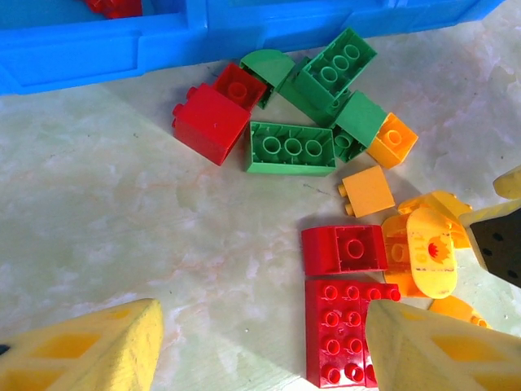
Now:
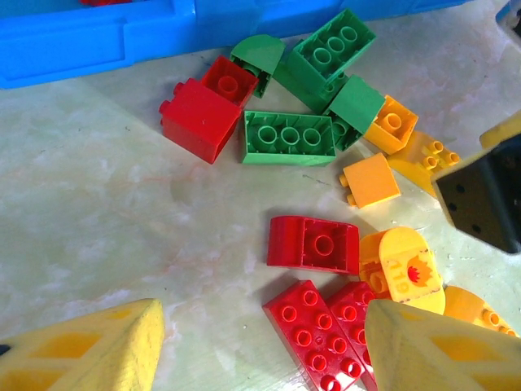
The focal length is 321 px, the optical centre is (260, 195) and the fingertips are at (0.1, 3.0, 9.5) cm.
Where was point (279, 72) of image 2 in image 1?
[284, 85]
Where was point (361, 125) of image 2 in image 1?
[366, 139]
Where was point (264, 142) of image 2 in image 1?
[269, 152]
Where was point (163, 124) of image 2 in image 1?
[175, 128]
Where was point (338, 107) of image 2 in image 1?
[343, 122]
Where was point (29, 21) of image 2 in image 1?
[48, 32]
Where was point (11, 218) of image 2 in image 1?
[21, 221]
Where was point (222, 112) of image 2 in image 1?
[233, 116]
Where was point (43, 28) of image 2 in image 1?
[61, 38]
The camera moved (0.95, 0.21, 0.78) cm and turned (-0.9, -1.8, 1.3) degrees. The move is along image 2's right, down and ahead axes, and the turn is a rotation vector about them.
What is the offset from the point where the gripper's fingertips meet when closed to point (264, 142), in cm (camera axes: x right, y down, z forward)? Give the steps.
Same point in image 1: (269, 152)
Lens distortion: small
Corrected for the turn = (269, 152) rotated by (0.9, 1.8, -1.3) degrees = (278, 146)
Disparity in x = 278 - 264 = 14 px
Pixels from centre = 278 - 260 = 18 px
Depth = (focal length × move right - pixels from centre × move ahead) / disparity = (321 × 0.95 - 18 × 0.78) / 14 = (304.95 - 14.04) / 14 = 290.91 / 14 = 20.8 cm
Right of the camera = (x - centre x) × depth / focal length = (264 - 260) × 20.8 / 321 = 0.3 cm
Down from the camera = (y - centre y) × depth / focal length = (142 - 195) × 20.8 / 321 = -3.4 cm
From the fingertips = (right, down, depth) - fingertips = (0.3, -3.4, 20.8) - (0.1, 3.0, 9.5) = (0.2, -6.4, 11.3) cm
Between the fingers? no
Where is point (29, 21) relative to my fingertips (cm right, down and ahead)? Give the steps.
Same point in image 1: (48, 32)
Lens distortion: small
Corrected for the turn = (48, 32) rotated by (0.9, 1.8, -1.3) degrees = (57, 34)
Disparity in x = 57 - 29 = 28 px
Pixels from centre = 57 - 260 = -203 px
Depth = (focal length × move right - pixels from centre × move ahead) / disparity = (321 × 0.95 - (-203) × 0.78) / 28 = (304.95 - (-158.34)) / 28 = 463.29 / 28 = 16.5 cm
Right of the camera = (x - centre x) × depth / focal length = (29 - 260) × 16.5 / 321 = -11.9 cm
Down from the camera = (y - centre y) × depth / focal length = (21 - 195) × 16.5 / 321 = -8.9 cm
From the fingertips = (right, down, depth) - fingertips = (-11.9, -8.9, 16.5) - (0.1, 3.0, 9.5) = (-12.0, -11.9, 7.0) cm
Between the fingers? no
